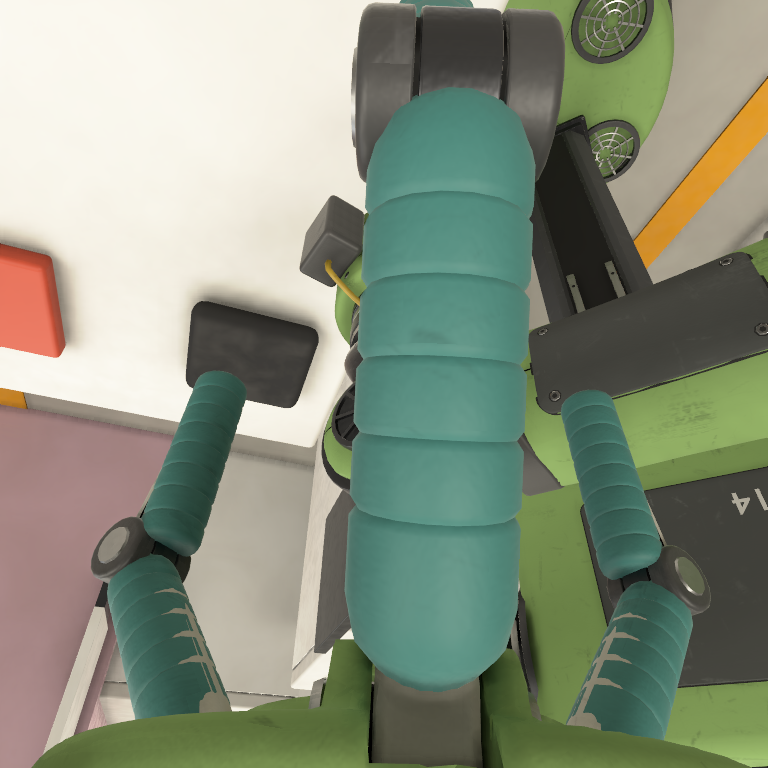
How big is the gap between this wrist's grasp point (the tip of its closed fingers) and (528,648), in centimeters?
34.1

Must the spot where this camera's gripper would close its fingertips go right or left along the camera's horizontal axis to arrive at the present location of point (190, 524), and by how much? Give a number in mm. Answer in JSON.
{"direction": "left", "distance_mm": 48}

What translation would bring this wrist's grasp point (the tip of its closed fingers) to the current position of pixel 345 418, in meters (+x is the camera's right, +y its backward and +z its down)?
(-0.022, -0.096, 0.032)

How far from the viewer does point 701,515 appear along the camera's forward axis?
38.9 cm

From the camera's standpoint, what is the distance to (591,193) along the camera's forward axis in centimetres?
94.0

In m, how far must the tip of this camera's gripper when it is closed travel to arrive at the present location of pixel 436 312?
0.092

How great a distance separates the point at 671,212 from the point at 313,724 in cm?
173.8

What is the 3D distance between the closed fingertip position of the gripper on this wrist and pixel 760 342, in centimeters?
10.5

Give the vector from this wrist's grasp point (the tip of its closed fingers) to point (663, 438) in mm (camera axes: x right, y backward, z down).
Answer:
(84, -46, 35)

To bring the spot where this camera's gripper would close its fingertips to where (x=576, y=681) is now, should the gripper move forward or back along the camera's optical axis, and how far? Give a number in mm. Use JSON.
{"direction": "forward", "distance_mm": 235}

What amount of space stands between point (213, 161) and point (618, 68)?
0.889 meters

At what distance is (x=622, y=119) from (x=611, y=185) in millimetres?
388

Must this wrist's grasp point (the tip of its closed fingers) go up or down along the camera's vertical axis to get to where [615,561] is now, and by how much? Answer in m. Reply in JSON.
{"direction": "down", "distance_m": 0.055}

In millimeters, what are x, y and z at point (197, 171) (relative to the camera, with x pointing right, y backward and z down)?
(-164, -478, -186)

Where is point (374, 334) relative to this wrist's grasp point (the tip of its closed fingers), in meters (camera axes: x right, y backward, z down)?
(-0.007, 0.089, 0.014)

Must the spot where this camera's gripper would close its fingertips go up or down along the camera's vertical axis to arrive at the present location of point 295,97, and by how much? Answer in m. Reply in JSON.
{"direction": "up", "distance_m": 0.208}

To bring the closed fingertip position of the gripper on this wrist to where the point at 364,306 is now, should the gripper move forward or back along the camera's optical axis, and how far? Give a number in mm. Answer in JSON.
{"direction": "back", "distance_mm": 87}

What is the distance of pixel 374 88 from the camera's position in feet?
0.136

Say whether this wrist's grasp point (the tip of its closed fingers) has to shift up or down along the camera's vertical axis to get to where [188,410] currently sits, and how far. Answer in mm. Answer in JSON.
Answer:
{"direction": "down", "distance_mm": 24}

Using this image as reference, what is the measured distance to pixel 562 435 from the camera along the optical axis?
18.4 cm
